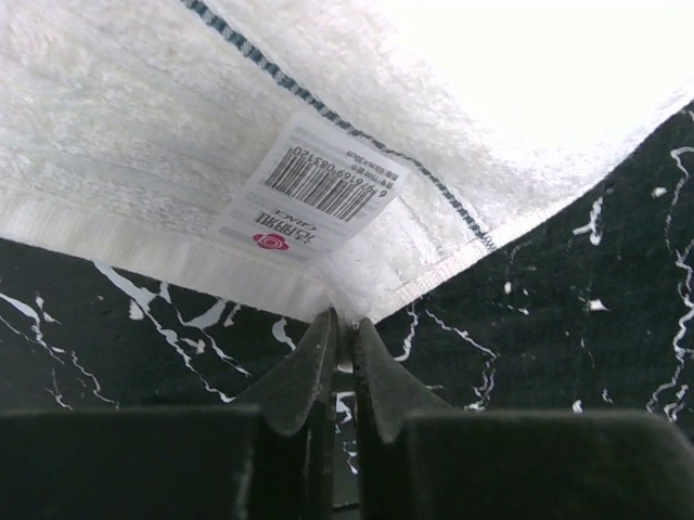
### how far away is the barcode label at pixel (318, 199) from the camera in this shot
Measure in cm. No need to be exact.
13 cm

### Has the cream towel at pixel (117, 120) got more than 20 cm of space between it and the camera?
No

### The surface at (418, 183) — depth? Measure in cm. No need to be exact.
13 cm

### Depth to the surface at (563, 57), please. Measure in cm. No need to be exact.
11 cm

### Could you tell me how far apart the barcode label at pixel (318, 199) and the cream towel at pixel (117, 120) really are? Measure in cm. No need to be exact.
5 cm

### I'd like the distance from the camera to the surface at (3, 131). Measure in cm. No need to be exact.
11 cm

